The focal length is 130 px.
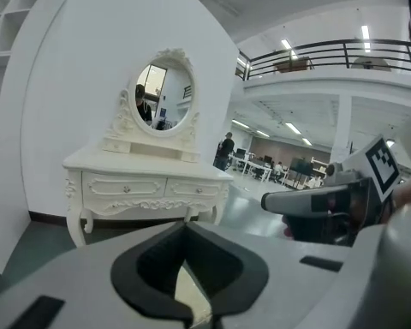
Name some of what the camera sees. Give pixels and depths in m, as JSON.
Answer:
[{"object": "dressing table", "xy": [148, 186], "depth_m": 0.590}]

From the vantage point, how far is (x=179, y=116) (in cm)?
99.7

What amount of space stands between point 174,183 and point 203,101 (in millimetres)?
773

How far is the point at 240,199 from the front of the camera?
9.036ft

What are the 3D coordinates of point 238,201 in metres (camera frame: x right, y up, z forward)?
(0.680, -0.753, 2.606)

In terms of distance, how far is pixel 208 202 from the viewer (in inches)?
32.90

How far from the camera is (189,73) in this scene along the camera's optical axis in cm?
89.8

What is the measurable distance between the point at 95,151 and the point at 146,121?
0.41 m

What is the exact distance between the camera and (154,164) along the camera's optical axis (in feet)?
2.23

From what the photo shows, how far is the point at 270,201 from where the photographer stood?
0.14 metres

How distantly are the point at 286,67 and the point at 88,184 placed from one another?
13.250 feet

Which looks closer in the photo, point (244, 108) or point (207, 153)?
point (207, 153)

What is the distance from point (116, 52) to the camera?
0.58m

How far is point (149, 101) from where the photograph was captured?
0.84 metres

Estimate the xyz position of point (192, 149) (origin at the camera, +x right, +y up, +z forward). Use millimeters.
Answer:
(-106, 122, 1046)

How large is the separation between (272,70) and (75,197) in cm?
409.5

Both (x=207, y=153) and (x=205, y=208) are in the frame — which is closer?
(x=205, y=208)

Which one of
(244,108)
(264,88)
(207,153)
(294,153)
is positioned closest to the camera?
(207,153)
